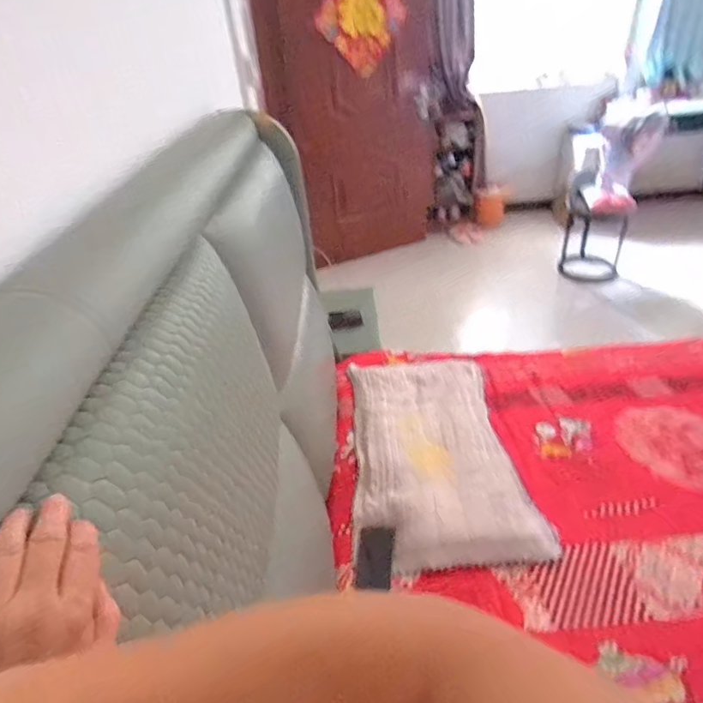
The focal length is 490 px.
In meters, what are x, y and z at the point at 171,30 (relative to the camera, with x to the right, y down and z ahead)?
(-0.562, -0.999, 1.530)

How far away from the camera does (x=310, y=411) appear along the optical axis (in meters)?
1.22

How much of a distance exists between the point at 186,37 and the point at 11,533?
1.70m

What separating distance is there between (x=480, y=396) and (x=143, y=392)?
3.760 feet

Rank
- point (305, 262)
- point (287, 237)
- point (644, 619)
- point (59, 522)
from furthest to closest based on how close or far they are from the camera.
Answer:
point (305, 262), point (287, 237), point (644, 619), point (59, 522)

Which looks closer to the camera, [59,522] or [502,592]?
[59,522]

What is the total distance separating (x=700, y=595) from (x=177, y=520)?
99.2cm

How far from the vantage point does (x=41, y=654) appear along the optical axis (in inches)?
9.71

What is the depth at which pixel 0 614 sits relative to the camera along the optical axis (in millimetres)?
249

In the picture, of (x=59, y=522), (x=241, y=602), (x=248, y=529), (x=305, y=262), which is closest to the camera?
(x=59, y=522)

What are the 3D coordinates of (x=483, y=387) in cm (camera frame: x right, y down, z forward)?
(40.1, 11.1, 148.2)

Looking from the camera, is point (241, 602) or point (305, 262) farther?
point (305, 262)

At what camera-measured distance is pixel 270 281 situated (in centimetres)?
101.2

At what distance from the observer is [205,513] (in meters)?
0.47

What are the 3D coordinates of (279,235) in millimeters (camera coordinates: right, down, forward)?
(-168, -270, 1136)

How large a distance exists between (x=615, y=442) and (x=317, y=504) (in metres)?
0.79

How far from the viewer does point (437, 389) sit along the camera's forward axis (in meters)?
1.41

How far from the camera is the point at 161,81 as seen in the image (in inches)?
62.20

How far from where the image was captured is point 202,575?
45.2 centimetres

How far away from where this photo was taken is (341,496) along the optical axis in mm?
1135

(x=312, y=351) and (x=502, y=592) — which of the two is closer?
(x=502, y=592)

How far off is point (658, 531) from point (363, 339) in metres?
1.09

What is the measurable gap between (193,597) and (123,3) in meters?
1.70
